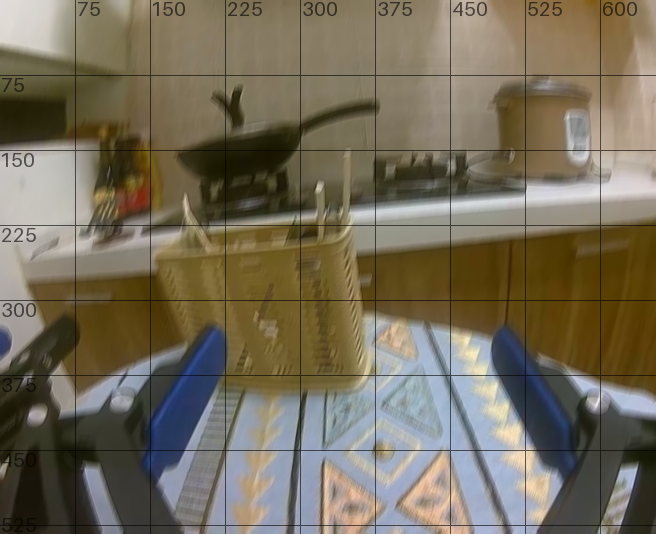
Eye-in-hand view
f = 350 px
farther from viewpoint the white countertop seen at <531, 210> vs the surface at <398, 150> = surface at <398, 150>
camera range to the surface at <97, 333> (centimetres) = 58.8
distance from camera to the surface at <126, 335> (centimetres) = 58.2
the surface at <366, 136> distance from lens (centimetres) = 98.3
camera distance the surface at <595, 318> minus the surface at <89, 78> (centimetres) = -30.5
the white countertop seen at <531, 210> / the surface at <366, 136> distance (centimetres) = 64.9
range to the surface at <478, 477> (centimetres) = 18.5
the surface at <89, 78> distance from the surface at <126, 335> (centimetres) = 89.8
